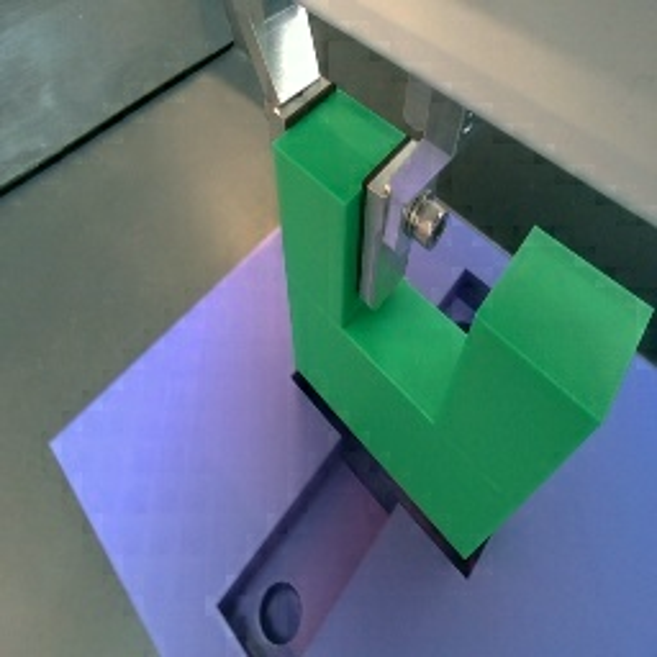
Give me the range from the camera to pixel x=314, y=234. (in inches) Round it. Answer in a sentence. The camera sees pixel x=314, y=234 at a depth of 5 inches.
farther from camera: pixel x=209, y=142 or pixel x=452, y=393? Answer in a sentence. From the camera's viewpoint, the farther of pixel x=209, y=142 and pixel x=452, y=393 is pixel x=209, y=142.
30 inches: is pixel x=116, y=37 farther than that from the camera? No
Say which is more distant from the camera: pixel x=232, y=411 or pixel x=463, y=386. Answer in a sentence. Of the two, pixel x=232, y=411 and pixel x=463, y=386, the farther is pixel x=232, y=411.
What is the Euclidean distance between pixel x=116, y=37 and pixel x=209, y=142? (in inches) Round it. Answer in a sentence. The distance separating pixel x=116, y=37 and pixel x=209, y=142 is roughly 5 inches.
quick q: pixel x=109, y=329 under 26 inches from the cam? Yes
